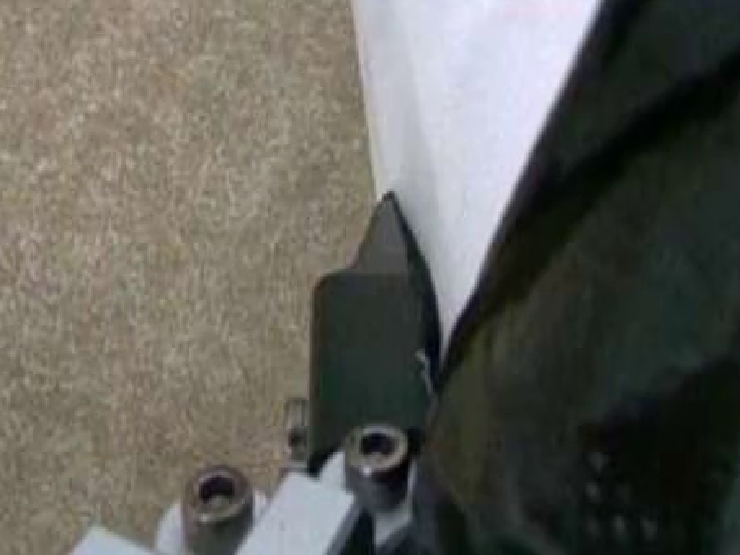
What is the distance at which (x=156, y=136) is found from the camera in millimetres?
342

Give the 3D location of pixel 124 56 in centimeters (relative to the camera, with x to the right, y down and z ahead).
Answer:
(-10.4, -7.0, 33.0)

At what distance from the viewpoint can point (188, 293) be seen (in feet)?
1.18

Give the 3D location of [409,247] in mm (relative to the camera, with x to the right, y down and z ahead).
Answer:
(6, -4, 129)

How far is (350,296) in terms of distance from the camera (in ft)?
0.39

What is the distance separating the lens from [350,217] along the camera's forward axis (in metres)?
0.39

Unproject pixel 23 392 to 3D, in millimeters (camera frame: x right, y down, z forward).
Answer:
(-150, 37, 335)

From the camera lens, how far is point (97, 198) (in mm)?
335

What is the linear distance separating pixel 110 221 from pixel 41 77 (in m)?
0.05

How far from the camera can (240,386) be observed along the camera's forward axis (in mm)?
380

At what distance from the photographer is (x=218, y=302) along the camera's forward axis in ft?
1.21

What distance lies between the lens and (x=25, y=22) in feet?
1.02

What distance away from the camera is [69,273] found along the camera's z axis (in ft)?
1.10
